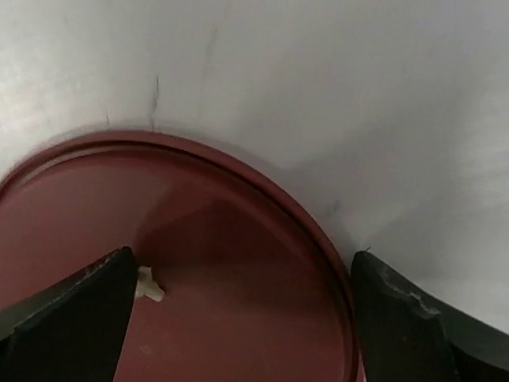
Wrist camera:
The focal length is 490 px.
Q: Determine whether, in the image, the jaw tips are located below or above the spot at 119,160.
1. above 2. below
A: 2. below
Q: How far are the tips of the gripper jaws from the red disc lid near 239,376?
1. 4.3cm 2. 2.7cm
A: 1. 4.3cm
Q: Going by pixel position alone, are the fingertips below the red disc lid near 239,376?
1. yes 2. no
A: 2. no
